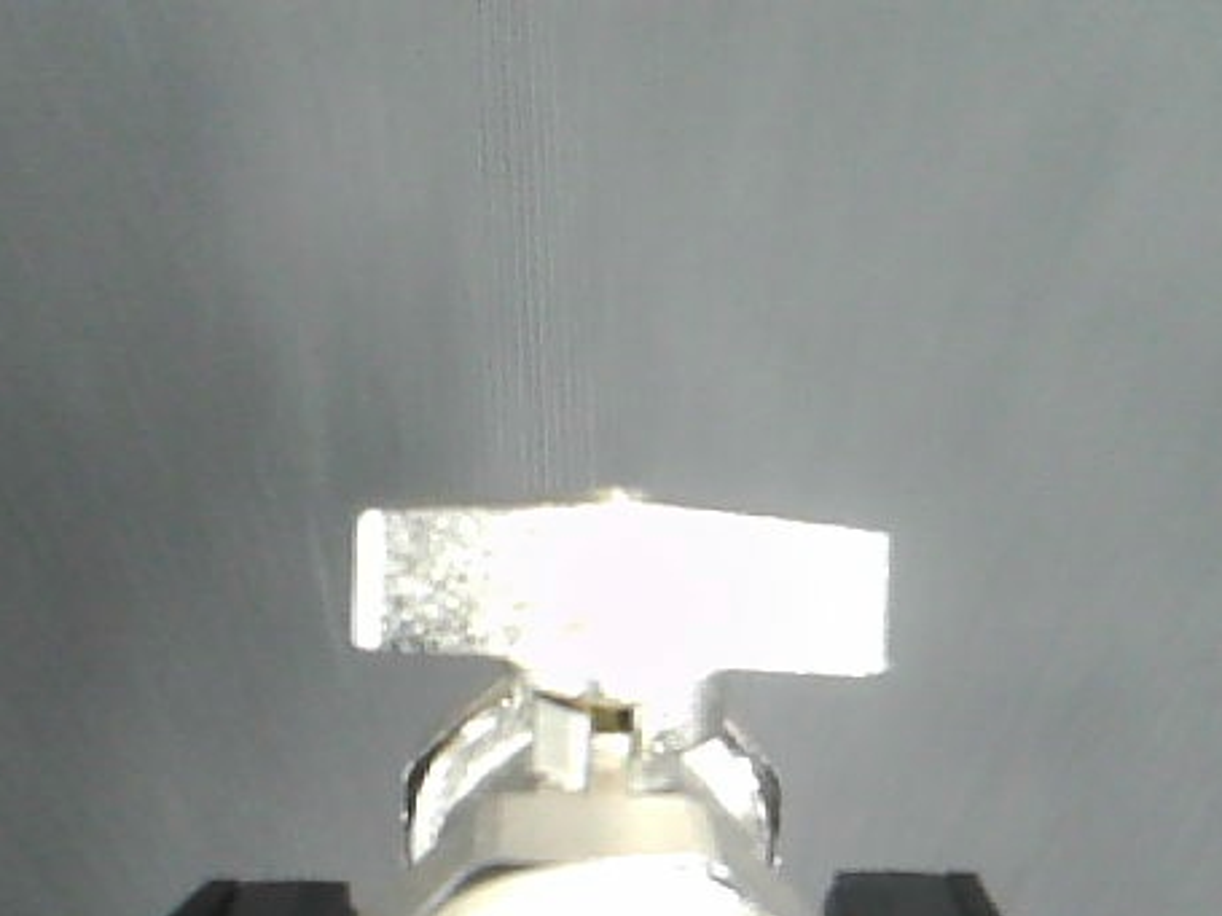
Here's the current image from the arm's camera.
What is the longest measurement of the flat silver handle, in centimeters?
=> 4.9cm
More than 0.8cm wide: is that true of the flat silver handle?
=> Yes
